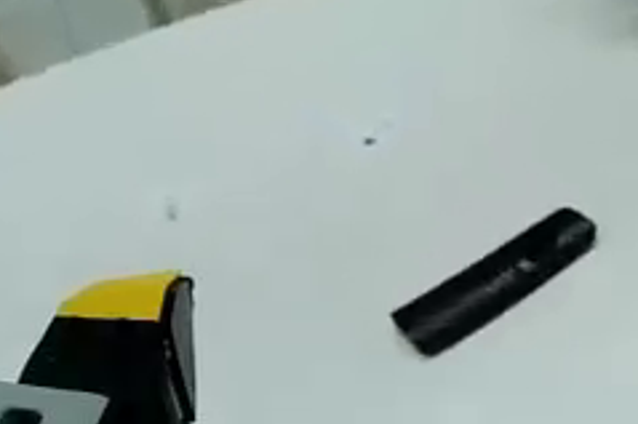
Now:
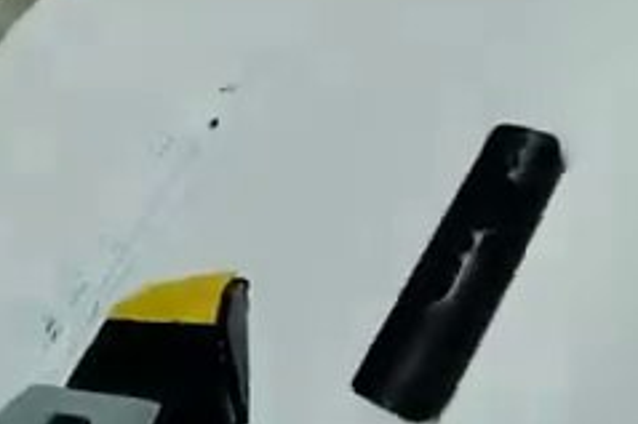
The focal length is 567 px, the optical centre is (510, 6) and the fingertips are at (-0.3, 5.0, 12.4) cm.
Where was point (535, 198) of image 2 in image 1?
[566, 257]
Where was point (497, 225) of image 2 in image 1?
[538, 262]
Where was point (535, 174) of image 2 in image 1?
[574, 244]
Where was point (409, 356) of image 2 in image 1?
[441, 313]
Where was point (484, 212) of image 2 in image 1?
[534, 252]
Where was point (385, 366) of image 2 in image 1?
[420, 312]
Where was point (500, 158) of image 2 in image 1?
[556, 226]
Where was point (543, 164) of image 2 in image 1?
[581, 240]
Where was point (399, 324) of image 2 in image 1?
[444, 292]
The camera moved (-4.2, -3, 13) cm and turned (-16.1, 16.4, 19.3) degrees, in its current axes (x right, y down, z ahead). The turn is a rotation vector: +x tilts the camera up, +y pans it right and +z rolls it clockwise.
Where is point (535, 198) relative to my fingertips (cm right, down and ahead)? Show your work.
Same point in image 1: (566, 257)
Lens distortion: too large to triangulate
Estimated depth: about 25.2 cm
Right of the camera: about 1.1 cm
Down from the camera: about 8.9 cm
Offset = (right, down, depth) - fingertips = (1.1, 8.9, 25.2) - (-0.3, 5.0, 12.4) = (1.4, 3.9, 12.8) cm
Between the fingers? no
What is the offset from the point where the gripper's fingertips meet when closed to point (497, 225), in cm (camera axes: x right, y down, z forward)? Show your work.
Same point in image 1: (538, 262)
Lens distortion: too large to triangulate
Estimated depth: about 24.1 cm
Right of the camera: about -0.6 cm
Down from the camera: about 9.8 cm
Offset = (right, down, depth) - fingertips = (-0.6, 9.8, 24.1) - (-0.3, 5.0, 12.4) = (-0.3, 4.8, 11.7) cm
Between the fingers? no
